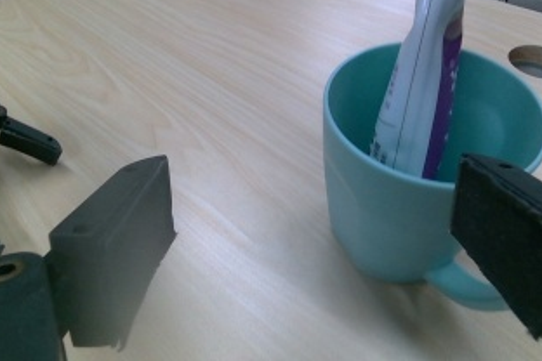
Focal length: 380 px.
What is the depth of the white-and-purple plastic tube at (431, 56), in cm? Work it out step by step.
True size ≈ 2.6 cm
Opposite edges: (400, 48), (457, 63)
Apparent size = √((457 − 400)² + (63 − 48)²) = 59 px
Depth = focal length × true size ÷ apparent size = 380 × 2.6 ÷ 59 = 16.7 cm
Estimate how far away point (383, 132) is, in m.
0.172
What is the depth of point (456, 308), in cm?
19.5
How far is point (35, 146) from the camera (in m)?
0.261
